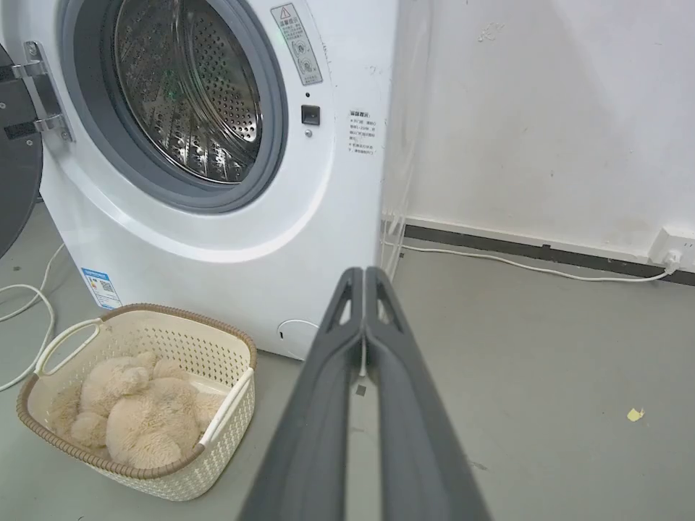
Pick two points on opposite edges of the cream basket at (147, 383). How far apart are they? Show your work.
Real size ≈ 25.4 cm
Opposite edges: (99, 472), (187, 312)
Size in pixels = √((187 − 99)² + (472 − 312)²) = 183 px
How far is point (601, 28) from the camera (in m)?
0.69
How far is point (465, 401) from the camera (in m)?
0.65
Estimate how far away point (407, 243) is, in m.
1.05
